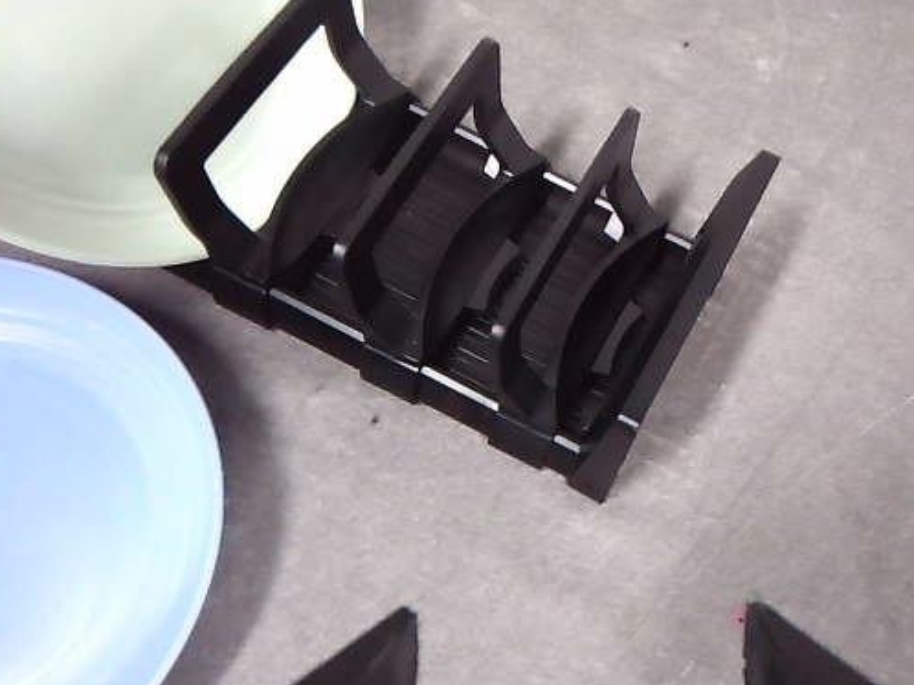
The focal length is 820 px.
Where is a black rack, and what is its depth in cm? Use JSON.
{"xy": [514, 298], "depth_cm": 26.0}
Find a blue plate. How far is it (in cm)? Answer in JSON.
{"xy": [101, 474], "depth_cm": 29.4}
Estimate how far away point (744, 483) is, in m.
0.330
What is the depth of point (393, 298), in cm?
29.9
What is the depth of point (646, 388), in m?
0.255
